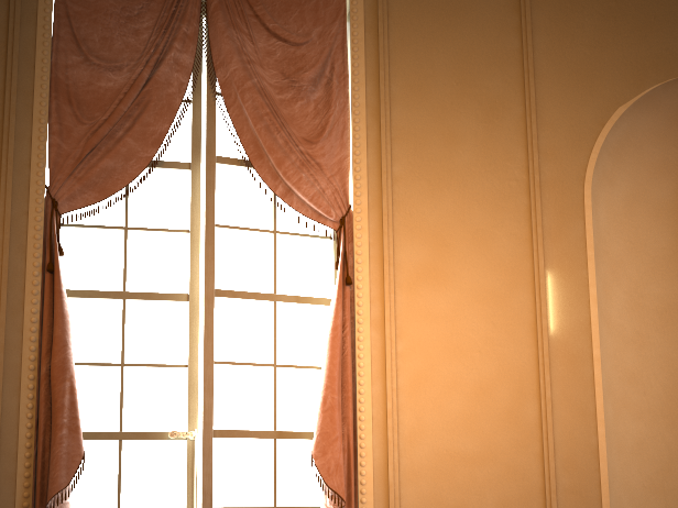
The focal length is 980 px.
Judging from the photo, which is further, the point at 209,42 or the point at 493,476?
the point at 209,42

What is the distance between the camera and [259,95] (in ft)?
14.8

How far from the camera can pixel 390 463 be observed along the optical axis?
4.05 m

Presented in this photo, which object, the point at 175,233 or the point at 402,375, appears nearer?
the point at 402,375

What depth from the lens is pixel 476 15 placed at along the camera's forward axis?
15.1ft

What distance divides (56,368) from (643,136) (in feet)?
9.00

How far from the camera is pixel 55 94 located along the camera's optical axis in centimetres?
430

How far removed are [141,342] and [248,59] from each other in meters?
1.37

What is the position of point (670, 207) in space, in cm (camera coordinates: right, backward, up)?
(154, -452, 22)

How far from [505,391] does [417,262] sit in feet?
2.27

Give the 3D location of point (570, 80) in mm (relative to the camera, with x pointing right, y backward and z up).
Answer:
(1034, -4418, 768)

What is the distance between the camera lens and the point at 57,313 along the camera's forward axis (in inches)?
155

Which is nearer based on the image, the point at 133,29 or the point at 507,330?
the point at 507,330

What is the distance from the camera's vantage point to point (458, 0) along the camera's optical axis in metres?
4.65

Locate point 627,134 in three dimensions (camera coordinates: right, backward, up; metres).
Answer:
(1.30, -4.42, 0.54)

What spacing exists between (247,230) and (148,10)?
107 cm

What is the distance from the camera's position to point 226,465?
13.6 ft

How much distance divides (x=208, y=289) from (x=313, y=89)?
104 centimetres

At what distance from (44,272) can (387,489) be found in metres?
1.68

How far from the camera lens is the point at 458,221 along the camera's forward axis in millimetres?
4352

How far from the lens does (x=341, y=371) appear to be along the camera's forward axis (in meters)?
4.16
